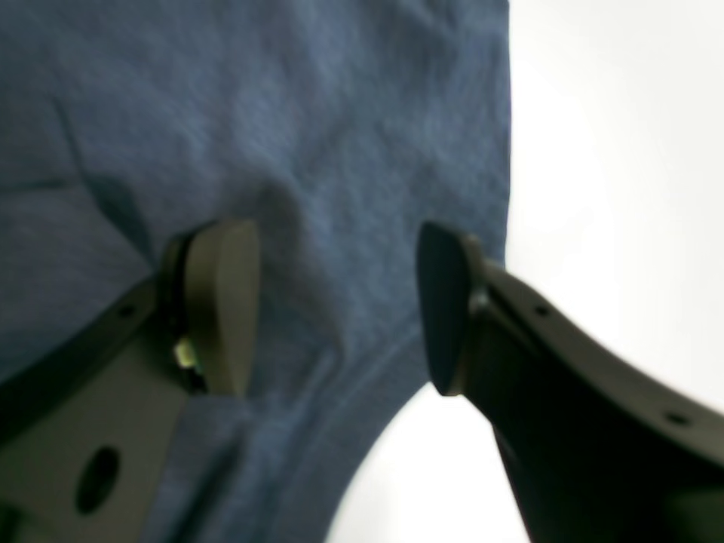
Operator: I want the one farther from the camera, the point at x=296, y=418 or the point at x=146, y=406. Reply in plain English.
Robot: It would be the point at x=296, y=418.
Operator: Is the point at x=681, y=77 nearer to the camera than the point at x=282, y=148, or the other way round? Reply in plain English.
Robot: The point at x=282, y=148 sits closer.
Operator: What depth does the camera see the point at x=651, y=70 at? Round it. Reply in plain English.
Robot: It's about 10 inches away.
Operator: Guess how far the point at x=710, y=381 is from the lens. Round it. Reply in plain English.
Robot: Roughly 10 inches from the viewpoint.
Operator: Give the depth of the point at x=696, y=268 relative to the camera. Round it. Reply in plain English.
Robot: Close to 10 inches.
